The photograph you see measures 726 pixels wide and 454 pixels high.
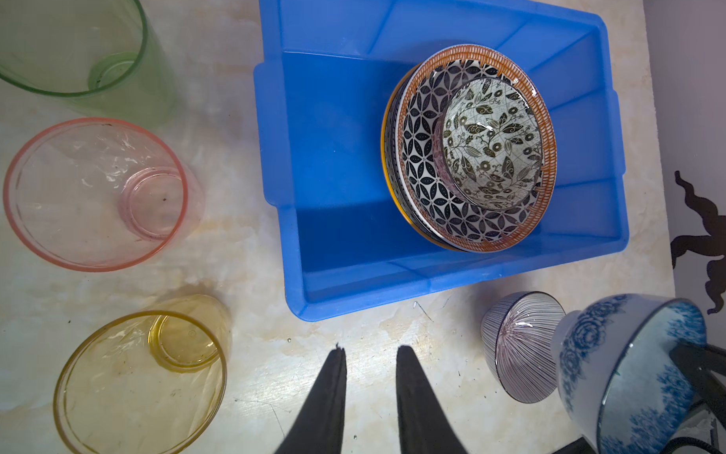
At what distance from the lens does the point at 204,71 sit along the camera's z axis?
0.817ft

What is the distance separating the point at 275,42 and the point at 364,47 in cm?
12.9

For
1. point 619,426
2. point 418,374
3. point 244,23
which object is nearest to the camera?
point 418,374

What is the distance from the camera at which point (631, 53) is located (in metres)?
0.446

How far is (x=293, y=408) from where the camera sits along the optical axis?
0.275 meters

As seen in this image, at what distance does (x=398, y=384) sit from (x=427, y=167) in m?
0.234

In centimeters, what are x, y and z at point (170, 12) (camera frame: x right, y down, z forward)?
(-17.7, -18.5, 24.0)

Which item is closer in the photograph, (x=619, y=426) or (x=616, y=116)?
(x=619, y=426)

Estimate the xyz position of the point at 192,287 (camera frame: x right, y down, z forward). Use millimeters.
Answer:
(-156, 51, 249)

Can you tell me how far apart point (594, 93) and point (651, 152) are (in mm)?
309

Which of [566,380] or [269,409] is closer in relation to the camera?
[566,380]

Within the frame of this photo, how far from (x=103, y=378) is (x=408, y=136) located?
290 mm

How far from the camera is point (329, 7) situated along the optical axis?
217mm

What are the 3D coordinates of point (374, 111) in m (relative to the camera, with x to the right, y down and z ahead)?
(0.013, -0.123, 0.295)

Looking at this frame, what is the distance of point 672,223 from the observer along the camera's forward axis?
0.515m

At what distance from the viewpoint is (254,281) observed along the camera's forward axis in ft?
0.865

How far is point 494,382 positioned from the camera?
35.1cm

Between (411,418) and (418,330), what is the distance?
0.264m

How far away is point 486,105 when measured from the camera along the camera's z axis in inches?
10.54

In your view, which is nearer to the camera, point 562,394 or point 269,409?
point 562,394

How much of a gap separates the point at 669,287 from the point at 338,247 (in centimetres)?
61.8

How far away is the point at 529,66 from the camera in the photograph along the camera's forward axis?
0.342 metres

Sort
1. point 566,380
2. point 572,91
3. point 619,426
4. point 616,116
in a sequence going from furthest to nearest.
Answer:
1. point 572,91
2. point 616,116
3. point 619,426
4. point 566,380
